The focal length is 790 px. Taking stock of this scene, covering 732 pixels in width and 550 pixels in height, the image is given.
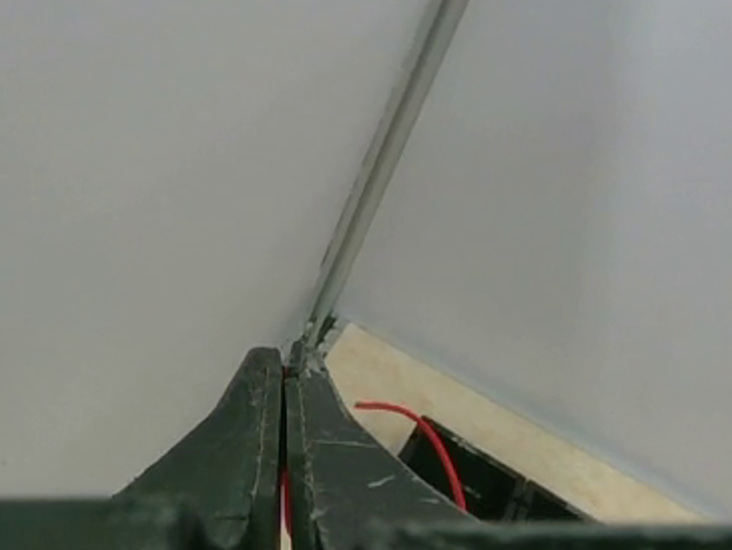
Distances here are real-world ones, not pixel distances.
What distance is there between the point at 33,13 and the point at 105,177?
0.366 feet

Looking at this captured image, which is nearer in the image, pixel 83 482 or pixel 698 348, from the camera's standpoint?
pixel 83 482

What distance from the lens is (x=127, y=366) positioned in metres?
0.511

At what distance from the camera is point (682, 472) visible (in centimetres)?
96.3

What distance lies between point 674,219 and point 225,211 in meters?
0.489

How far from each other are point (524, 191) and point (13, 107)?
2.139ft

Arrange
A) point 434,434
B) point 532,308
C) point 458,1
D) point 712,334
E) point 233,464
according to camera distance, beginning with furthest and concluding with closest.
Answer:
point 532,308, point 712,334, point 434,434, point 458,1, point 233,464

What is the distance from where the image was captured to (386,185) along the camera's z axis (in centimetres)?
89.6

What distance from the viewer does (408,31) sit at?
2.447 ft

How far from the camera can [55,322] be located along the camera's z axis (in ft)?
1.265

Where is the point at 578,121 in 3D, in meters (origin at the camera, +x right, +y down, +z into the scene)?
(0.208, -0.152, 0.796)

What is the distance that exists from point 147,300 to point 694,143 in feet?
1.793

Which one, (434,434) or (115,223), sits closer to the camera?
(115,223)

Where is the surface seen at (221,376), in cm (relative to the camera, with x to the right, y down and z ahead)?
(-14.5, 10.1, 77.4)

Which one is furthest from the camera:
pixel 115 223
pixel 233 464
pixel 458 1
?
pixel 458 1

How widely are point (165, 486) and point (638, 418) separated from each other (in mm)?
939

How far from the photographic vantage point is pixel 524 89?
2.614 feet

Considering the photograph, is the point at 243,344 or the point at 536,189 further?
the point at 536,189

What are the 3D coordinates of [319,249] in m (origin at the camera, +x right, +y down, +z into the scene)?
(-0.054, -0.029, 0.896)

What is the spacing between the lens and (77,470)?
1.727 feet

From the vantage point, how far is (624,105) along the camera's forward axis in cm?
77.3

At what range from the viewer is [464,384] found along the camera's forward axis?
0.997 meters

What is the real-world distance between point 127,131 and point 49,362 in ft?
0.442
